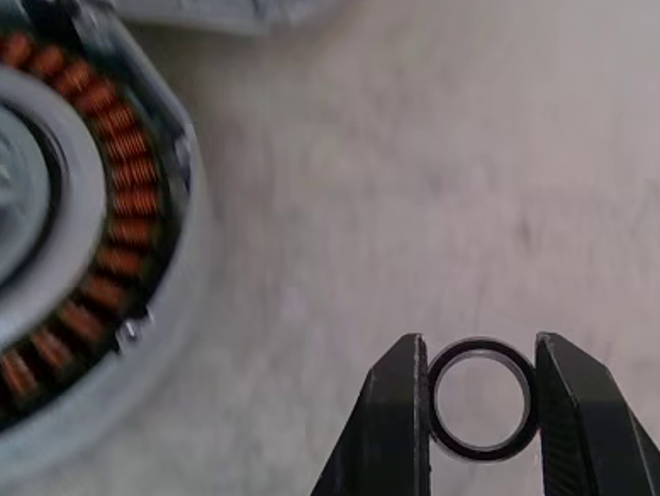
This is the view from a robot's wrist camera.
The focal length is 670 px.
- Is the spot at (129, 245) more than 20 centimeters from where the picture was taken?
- no
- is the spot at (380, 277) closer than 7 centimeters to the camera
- no
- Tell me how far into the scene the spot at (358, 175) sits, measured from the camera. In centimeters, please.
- 16.3 centimeters
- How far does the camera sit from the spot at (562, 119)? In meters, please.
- 0.178 meters
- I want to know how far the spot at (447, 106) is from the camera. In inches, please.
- 6.9 inches
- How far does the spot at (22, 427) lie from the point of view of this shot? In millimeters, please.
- 114 millimeters
